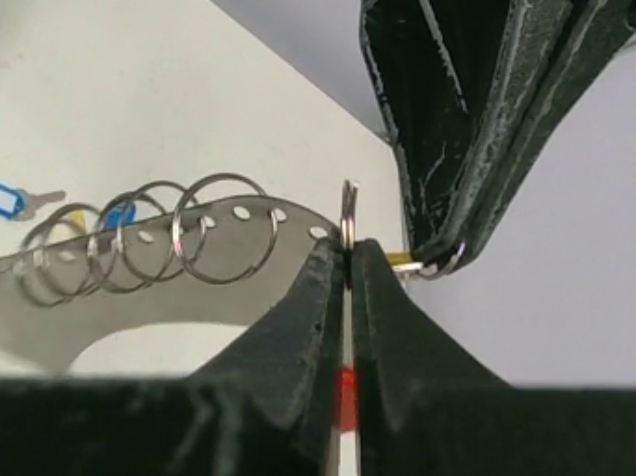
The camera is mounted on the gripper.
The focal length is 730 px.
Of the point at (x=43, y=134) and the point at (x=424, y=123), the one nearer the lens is the point at (x=424, y=123).
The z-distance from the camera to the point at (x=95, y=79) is 64.2 cm.
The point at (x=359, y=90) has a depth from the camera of 104.1 cm.
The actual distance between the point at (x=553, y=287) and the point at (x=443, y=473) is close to 88.9 cm.
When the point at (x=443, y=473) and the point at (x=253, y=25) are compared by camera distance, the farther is the point at (x=253, y=25).
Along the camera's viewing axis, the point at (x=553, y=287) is 87.5 cm out.
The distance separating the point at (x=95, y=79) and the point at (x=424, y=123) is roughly 52.4 cm.
